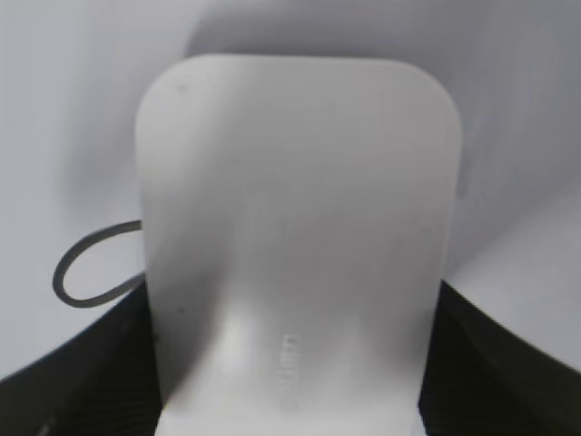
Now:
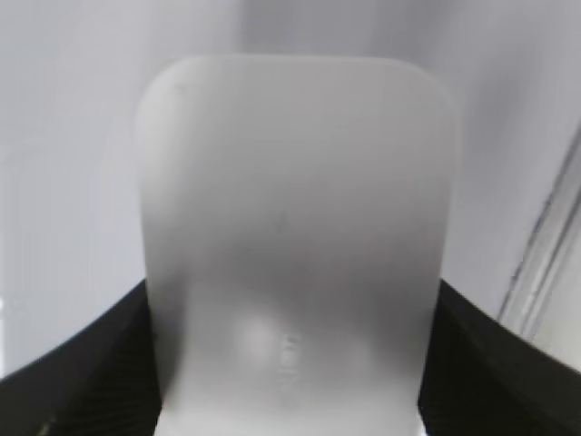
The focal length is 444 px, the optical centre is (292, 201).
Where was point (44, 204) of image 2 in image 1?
[86, 39]
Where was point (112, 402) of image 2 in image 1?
on the gripper
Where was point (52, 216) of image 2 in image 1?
[96, 65]
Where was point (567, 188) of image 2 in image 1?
out of view
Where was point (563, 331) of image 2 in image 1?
out of view
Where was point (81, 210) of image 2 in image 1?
[151, 62]
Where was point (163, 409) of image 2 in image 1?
moved
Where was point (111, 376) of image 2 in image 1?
on the gripper
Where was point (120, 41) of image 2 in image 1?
out of view
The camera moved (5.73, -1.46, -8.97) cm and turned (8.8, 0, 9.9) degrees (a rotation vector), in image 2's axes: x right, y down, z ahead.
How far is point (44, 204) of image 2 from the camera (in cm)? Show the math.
Same point in image 1: (86, 39)
Lens distortion: small
Corrected for the turn = (86, 39) rotated by (-8.8, 0, -9.9) degrees = (75, 148)
Parallax in y = 148 - 204 = -56 px
Pixels from centre = 148 - 201 = -53 px
Depth = (focal length * move down - pixels from centre * move ahead) / parallax = (444 * (-1.46) - (-53) * (-8.97)) / (-56) = (-648.24 - 475.41) / (-56) = -1123.65 / (-56) = 20.1 cm
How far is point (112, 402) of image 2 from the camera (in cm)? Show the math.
Same point in image 1: it moves with the camera, so can't triangulate
Depth: about 7.8 cm
